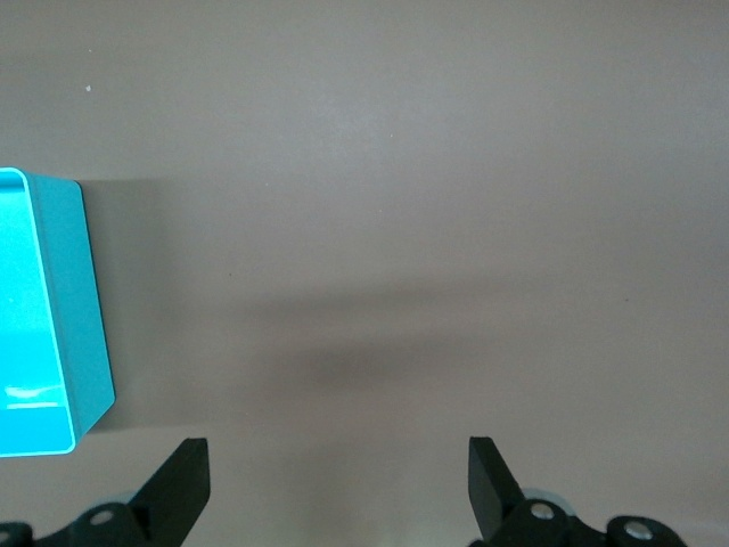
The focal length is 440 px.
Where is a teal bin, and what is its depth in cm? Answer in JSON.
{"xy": [39, 367], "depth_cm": 58.3}
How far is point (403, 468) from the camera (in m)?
0.623
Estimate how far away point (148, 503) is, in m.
0.114
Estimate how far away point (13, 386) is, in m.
0.588
